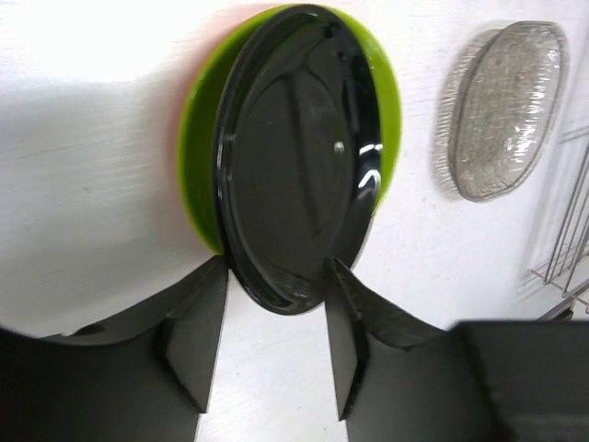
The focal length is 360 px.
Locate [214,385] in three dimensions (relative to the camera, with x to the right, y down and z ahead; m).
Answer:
(-0.053, 0.117, 0.262)

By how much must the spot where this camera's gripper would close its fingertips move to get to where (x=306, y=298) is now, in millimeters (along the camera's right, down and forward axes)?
(16, 23, 42)

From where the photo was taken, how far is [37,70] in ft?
0.474

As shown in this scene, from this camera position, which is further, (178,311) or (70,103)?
(70,103)

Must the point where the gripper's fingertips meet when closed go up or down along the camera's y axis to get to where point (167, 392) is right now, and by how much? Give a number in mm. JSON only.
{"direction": "down", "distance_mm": 21}

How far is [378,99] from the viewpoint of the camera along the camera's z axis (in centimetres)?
21.0

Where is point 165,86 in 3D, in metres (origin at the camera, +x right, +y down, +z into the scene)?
(-0.058, -0.066, 0.172)

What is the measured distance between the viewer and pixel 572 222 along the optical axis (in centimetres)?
51.9

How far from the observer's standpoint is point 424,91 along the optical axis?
26.5cm

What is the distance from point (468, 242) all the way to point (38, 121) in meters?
0.384

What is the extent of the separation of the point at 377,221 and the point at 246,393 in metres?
0.172

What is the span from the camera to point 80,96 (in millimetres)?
155

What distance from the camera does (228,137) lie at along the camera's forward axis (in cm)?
14.6

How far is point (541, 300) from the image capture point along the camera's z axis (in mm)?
578

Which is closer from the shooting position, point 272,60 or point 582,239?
point 272,60

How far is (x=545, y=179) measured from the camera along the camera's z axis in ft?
1.393

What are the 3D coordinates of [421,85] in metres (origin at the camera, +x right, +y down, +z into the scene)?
(0.098, -0.102, 0.262)

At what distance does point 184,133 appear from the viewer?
168mm

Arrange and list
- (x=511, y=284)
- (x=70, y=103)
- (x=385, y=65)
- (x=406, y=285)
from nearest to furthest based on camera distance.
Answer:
(x=70, y=103) → (x=385, y=65) → (x=406, y=285) → (x=511, y=284)

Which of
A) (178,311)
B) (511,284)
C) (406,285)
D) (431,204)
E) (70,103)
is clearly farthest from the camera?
(511,284)

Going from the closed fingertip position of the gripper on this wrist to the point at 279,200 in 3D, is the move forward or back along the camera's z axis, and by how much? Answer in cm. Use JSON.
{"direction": "forward", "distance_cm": 4.2}

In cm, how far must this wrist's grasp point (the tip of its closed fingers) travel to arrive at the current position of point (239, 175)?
4.9

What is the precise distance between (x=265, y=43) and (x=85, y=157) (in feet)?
0.318

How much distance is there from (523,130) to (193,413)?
38.0cm

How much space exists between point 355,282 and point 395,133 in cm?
16.2

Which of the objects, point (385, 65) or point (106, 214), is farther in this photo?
point (385, 65)
